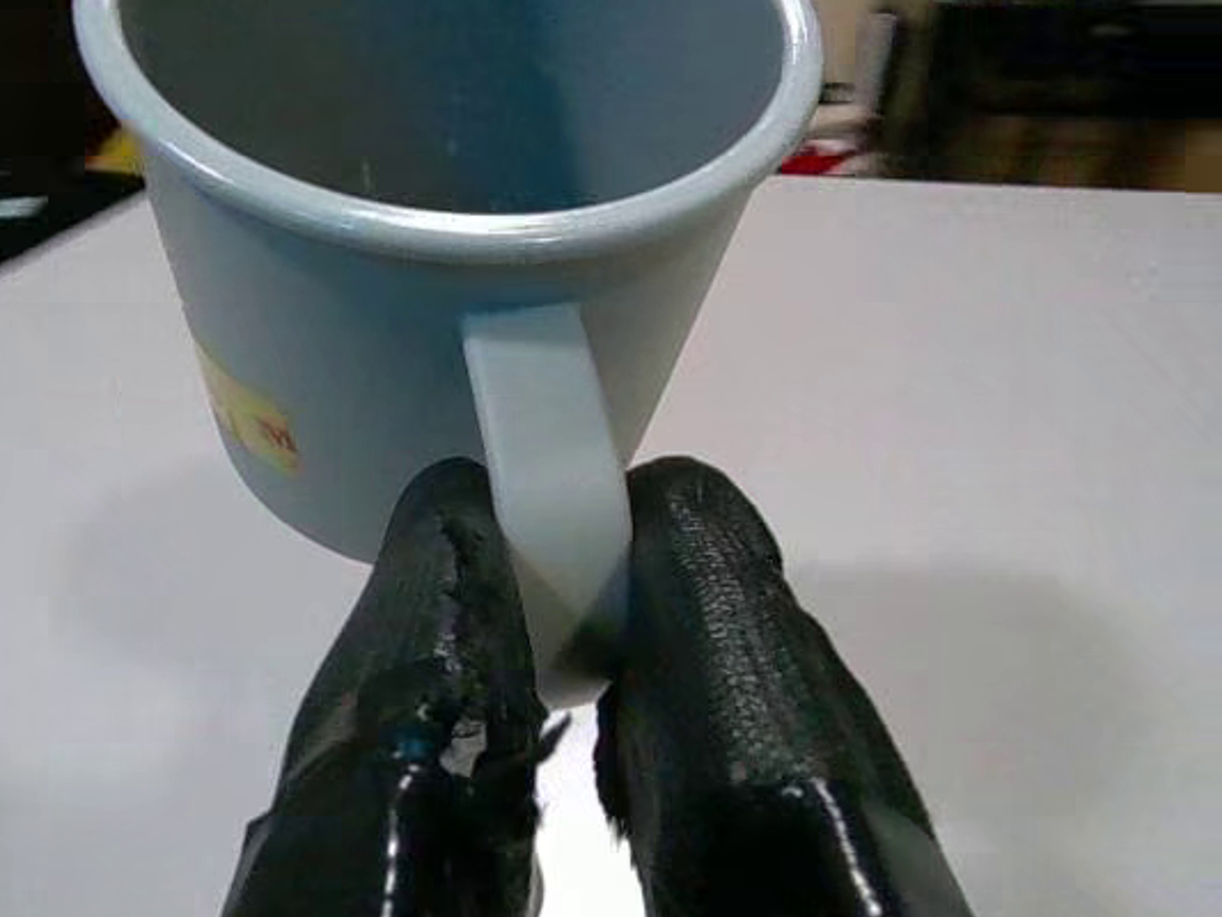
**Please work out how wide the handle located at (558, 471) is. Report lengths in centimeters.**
1.1 centimeters

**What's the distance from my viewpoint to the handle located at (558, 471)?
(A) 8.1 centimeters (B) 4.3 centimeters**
(A) 8.1 centimeters

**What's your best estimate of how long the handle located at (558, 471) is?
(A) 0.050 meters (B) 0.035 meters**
(B) 0.035 meters

